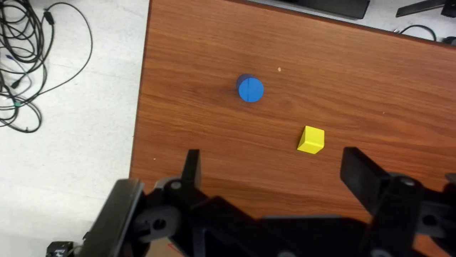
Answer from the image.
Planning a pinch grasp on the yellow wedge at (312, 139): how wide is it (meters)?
About 0.04 m
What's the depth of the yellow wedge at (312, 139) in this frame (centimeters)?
About 39 cm
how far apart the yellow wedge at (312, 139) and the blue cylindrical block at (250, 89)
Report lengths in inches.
About 5 in
